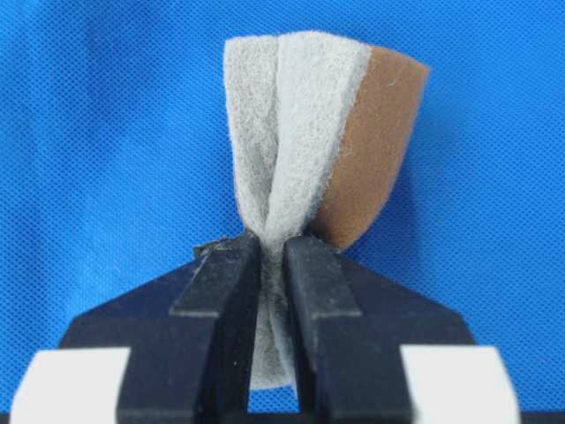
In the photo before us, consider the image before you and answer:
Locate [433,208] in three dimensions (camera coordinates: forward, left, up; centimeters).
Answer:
(17.0, -4.6, 0.3)

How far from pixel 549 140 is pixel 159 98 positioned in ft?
0.384

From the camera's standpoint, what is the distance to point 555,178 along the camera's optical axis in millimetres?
168

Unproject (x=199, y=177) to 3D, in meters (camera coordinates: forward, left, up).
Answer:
(0.170, 0.024, 0.013)

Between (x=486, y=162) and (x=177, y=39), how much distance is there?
0.329 feet

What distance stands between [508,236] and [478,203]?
13mm

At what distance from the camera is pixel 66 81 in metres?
0.175

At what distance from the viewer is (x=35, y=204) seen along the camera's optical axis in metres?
0.172

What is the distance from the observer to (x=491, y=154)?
6.71 inches

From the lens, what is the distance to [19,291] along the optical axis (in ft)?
0.553

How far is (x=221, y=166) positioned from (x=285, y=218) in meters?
0.033

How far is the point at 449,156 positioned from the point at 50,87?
0.402 feet

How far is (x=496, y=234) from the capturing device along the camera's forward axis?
0.168 metres

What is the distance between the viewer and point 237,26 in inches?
6.89

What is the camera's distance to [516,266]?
166 millimetres

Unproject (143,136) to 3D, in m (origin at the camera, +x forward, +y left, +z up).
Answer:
(0.172, 0.041, 0.025)

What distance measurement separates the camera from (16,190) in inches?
6.77

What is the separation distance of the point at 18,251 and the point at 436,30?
0.466 ft
